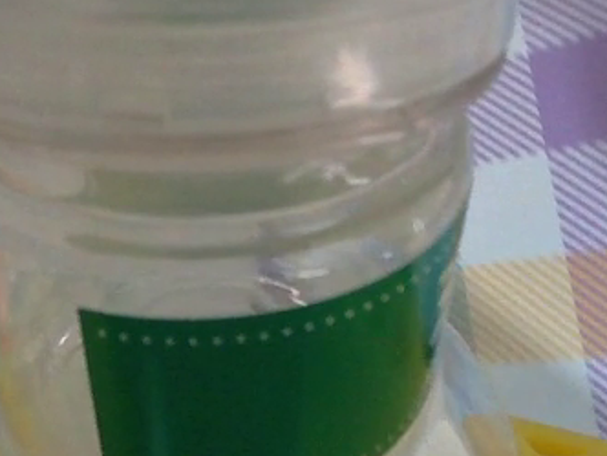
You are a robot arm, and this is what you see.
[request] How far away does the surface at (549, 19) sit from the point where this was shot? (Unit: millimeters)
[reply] The camera is 621 millimeters from the surface at (549, 19).
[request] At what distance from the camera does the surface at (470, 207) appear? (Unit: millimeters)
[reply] The surface at (470, 207) sits about 655 millimeters away.
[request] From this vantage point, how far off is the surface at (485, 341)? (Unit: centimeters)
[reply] Around 65.8 centimeters.
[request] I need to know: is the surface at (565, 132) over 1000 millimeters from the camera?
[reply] No.
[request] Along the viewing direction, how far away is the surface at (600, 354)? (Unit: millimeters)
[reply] I'd estimate 619 millimeters.
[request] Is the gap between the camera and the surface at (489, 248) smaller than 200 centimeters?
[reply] Yes.
